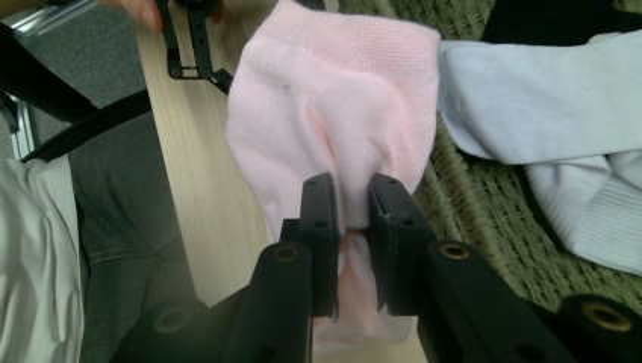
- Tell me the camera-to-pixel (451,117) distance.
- About 228 millimetres.
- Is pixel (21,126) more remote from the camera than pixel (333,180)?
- Yes.
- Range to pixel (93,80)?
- About 1193 millimetres.
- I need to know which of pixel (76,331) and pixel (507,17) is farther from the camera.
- Pixel (76,331).
